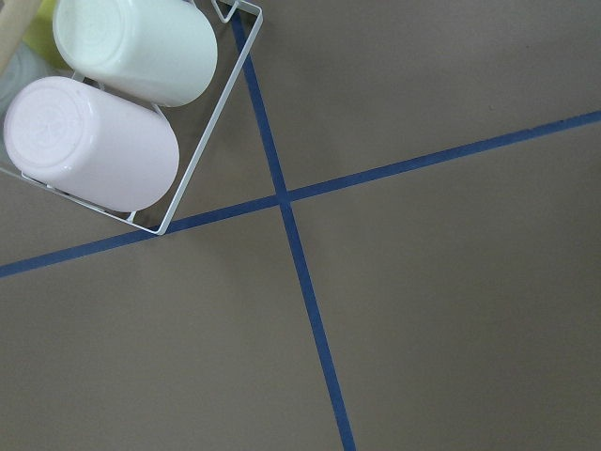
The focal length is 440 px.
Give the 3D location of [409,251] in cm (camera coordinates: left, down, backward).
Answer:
(-9.5, 2.0, -38.2)

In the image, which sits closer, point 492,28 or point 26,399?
point 26,399

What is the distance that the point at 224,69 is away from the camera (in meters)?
0.401

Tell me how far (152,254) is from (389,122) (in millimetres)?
241

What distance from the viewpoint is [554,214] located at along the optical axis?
387 mm

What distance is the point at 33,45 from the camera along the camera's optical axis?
0.890ft

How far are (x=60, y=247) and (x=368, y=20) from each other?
1.137 feet

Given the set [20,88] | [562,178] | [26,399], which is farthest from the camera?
[562,178]

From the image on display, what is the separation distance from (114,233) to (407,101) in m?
0.287

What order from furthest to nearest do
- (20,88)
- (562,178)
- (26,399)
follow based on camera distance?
(562,178) → (26,399) → (20,88)

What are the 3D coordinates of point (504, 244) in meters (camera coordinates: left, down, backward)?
(-0.179, 0.015, -0.383)

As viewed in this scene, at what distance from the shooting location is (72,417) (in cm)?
36.3

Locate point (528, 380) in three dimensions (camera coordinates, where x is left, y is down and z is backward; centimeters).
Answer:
(-19.2, 12.9, -36.9)

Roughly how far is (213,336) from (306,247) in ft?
0.361

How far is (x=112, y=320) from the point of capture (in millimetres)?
373

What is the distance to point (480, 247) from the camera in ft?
1.256

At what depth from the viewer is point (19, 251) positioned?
38.0 centimetres

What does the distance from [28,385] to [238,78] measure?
322 millimetres

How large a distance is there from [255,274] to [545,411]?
0.885ft

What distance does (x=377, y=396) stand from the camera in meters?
0.367

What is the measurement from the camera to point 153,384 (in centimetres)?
36.7

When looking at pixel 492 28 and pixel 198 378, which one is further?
pixel 492 28

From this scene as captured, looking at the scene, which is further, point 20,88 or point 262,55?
point 262,55
